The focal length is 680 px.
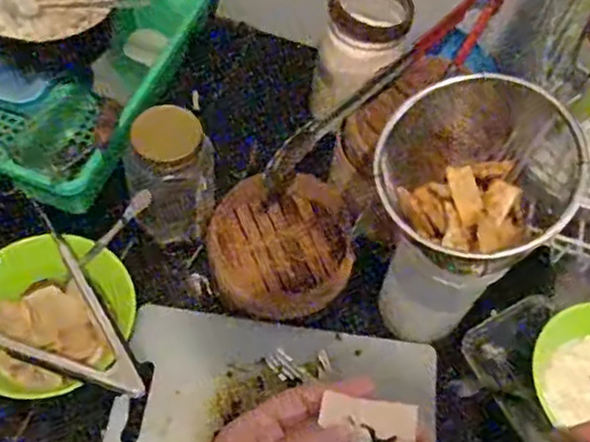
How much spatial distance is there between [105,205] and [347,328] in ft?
0.880

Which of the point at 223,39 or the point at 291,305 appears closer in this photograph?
the point at 291,305

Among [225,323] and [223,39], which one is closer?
[225,323]

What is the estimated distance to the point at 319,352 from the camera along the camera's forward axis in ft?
2.141

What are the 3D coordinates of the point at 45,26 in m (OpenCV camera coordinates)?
(-0.263, -0.204, 0.705)

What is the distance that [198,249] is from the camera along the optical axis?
26.52 inches

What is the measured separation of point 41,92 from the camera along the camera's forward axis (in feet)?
2.466

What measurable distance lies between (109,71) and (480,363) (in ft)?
1.705

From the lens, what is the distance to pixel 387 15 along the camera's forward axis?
719 mm

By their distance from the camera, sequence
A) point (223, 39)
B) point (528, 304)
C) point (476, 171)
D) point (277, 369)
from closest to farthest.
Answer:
point (476, 171) < point (277, 369) < point (528, 304) < point (223, 39)

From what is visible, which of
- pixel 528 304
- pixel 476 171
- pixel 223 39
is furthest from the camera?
pixel 223 39

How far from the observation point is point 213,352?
65.4 centimetres

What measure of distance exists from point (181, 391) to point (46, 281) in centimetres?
16.3

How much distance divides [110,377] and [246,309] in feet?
0.534

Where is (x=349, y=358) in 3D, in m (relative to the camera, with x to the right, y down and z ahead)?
(0.053, 0.133, 0.653)

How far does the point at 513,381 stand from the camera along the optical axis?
26.05 inches

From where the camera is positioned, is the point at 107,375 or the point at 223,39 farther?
the point at 223,39

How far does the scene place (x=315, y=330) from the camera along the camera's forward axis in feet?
2.201

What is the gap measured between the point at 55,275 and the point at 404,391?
0.347 m

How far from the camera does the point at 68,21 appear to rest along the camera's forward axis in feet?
2.360

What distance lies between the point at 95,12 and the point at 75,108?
4.28 inches

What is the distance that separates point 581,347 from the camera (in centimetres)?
63.2

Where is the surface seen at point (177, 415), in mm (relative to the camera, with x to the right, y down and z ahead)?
(-107, 175, 610)
